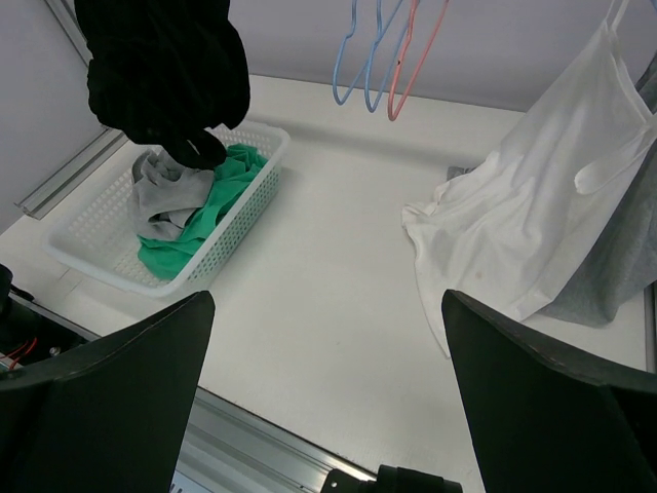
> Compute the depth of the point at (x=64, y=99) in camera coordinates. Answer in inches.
Approximately 32.7 inches
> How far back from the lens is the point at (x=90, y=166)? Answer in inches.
Approximately 33.3 inches
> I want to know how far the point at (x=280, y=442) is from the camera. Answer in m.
Approximately 0.468 meters
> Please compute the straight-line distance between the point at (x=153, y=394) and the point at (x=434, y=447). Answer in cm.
Approximately 42.6 centimeters
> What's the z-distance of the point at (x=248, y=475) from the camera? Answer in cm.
Approximately 45.0 centimeters
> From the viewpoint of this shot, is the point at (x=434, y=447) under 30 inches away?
Yep
